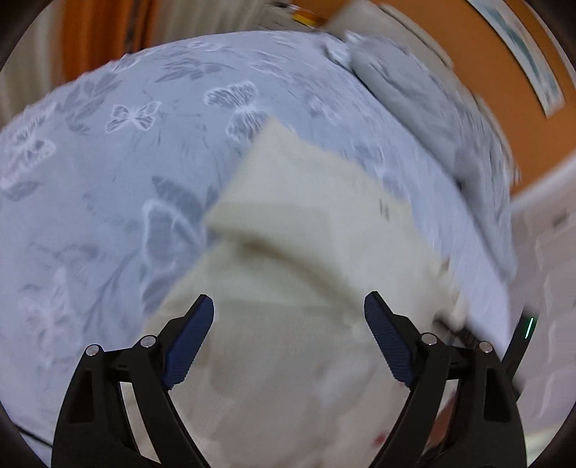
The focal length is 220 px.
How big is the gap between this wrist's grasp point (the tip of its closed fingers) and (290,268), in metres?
0.073

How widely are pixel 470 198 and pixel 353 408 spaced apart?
91.9cm

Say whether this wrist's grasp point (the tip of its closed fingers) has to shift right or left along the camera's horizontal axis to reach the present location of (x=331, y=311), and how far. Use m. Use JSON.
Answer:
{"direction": "right", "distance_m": 0.044}

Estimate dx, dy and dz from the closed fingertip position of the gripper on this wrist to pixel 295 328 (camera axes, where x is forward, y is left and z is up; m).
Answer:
(0.052, -0.007, -0.047)

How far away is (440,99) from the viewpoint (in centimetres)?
78.0

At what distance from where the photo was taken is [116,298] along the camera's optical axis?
4.80 inches

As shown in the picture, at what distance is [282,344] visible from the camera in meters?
0.172

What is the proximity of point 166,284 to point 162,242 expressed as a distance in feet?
0.109

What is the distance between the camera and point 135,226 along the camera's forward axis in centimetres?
14.9

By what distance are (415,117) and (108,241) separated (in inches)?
33.40

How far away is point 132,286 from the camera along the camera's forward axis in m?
0.132

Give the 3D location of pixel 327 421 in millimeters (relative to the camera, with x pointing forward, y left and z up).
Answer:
(154, -38, -180)

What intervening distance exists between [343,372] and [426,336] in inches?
5.96

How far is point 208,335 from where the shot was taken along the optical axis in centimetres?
14.7

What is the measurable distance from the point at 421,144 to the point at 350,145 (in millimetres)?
487

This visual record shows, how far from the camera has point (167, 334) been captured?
0.074 meters

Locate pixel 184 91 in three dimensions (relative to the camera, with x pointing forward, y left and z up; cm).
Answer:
(22.9, 13.8, 19.3)

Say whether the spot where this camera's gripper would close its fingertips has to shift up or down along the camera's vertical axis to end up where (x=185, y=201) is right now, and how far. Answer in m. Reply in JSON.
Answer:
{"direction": "up", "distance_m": 0.064}

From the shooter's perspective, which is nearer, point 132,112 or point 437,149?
point 132,112

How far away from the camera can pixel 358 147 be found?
0.364 meters

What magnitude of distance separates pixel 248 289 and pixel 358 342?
5.15 inches

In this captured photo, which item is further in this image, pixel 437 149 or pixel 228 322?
pixel 437 149

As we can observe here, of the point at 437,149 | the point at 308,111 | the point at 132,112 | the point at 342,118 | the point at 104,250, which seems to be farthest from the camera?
the point at 437,149

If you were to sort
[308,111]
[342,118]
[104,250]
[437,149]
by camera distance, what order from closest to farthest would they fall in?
[104,250] → [308,111] → [342,118] → [437,149]

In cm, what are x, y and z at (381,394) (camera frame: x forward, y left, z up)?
(19.2, -11.0, -18.7)

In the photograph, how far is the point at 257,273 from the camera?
0.187 meters

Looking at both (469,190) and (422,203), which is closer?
(422,203)
